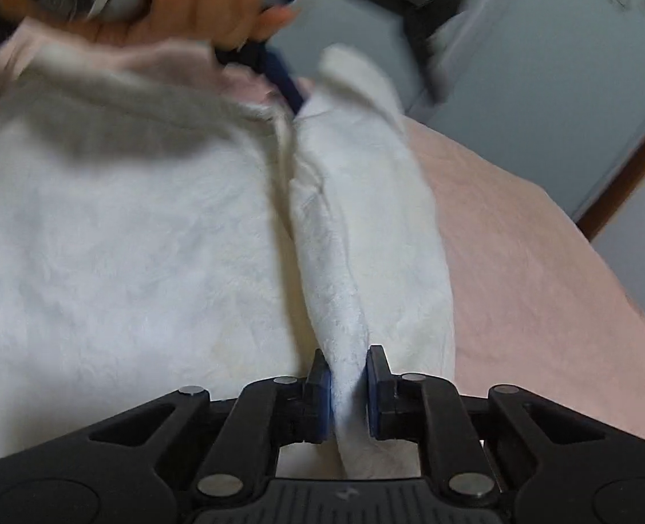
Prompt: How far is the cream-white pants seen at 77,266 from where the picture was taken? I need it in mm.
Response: It's 152 mm away.

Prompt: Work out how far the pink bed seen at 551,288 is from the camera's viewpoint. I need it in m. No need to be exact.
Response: 0.34 m from the camera.

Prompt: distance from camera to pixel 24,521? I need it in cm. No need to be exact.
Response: Pixel 24,521 sits about 4 cm away.

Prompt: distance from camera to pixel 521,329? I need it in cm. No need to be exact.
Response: Looks like 27 cm.

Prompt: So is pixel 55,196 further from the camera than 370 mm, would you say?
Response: No

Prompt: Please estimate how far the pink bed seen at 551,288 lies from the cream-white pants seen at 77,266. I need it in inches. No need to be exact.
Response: They're about 14 in apart.

